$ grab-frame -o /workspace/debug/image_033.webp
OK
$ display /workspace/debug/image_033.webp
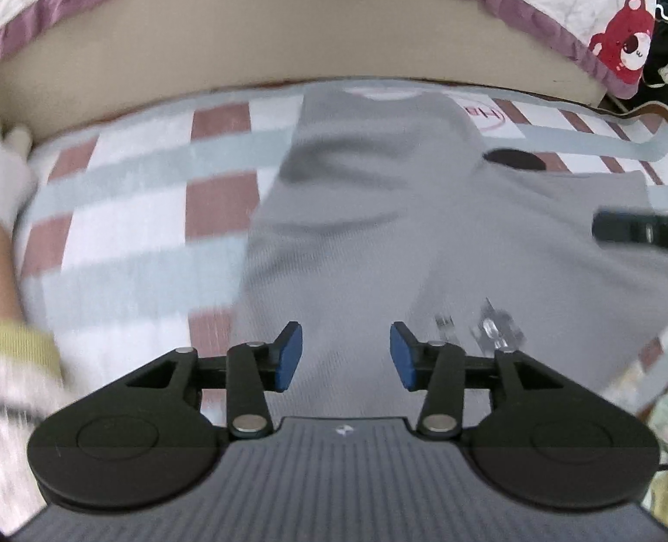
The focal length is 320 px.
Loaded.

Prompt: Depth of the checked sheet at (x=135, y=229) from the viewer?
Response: approximately 243 mm

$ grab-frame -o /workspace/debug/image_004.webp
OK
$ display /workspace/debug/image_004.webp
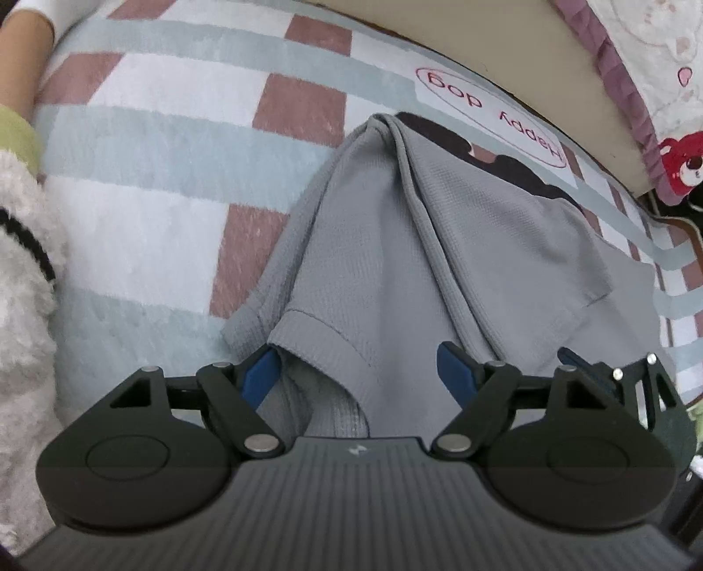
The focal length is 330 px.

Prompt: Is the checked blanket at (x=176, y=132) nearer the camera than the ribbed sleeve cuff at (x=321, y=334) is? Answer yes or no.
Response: no

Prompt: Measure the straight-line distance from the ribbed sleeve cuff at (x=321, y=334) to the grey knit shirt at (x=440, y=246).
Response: approximately 111 mm

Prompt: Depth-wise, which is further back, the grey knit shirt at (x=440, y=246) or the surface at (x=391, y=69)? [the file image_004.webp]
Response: the surface at (x=391, y=69)

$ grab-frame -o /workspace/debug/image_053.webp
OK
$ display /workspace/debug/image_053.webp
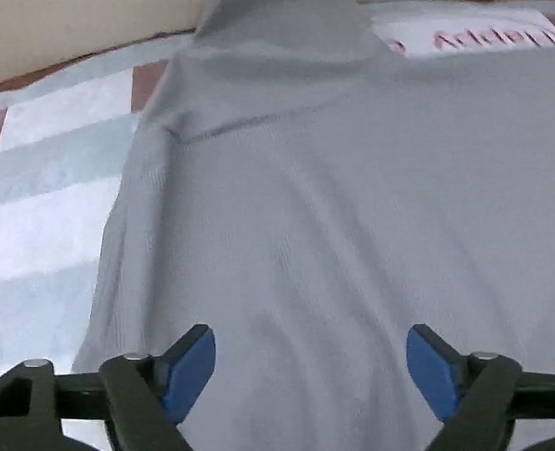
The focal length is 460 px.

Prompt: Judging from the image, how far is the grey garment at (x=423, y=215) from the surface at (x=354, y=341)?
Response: approximately 95 mm

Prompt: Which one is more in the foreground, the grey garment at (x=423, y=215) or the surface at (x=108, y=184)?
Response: the grey garment at (x=423, y=215)

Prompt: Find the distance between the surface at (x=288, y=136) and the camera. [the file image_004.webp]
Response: approximately 209 mm

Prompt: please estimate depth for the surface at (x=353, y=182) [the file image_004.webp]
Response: approximately 205 mm

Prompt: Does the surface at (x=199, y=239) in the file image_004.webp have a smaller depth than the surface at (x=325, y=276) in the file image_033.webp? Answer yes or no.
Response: yes

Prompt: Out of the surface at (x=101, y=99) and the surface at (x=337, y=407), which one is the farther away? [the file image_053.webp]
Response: the surface at (x=101, y=99)

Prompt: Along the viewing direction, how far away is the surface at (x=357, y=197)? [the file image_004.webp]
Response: approximately 200 mm

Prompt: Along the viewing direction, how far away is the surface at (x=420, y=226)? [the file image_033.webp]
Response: approximately 262 mm

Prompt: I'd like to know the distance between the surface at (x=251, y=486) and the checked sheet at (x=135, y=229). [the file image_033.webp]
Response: approximately 265 mm

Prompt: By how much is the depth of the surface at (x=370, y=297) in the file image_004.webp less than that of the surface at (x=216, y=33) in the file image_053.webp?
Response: 235 mm

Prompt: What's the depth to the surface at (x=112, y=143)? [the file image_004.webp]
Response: approximately 152 mm

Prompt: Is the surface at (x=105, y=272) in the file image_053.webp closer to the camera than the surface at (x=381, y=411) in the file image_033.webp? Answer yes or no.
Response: no

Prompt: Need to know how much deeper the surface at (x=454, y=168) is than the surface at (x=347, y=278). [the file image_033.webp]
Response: approximately 74 mm

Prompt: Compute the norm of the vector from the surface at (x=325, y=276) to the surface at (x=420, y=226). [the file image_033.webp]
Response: approximately 93 mm

